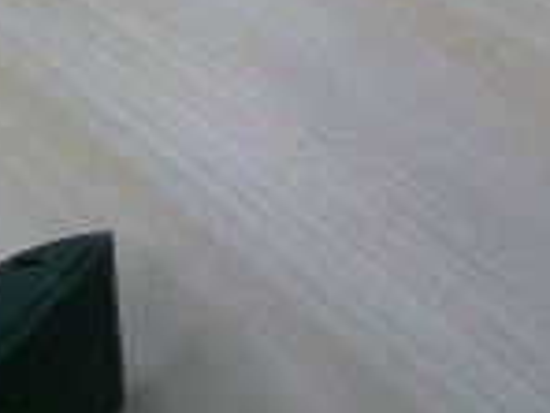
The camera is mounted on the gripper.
[INFO] pixel of the desk: x=514, y=46
[INFO] sensor-to-pixel x=410, y=206 distance: 0.113 m
[INFO] d(pixel x=276, y=113, pixel x=247, y=340): 0.036 m
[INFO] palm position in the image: not in frame
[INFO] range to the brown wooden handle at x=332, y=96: not visible
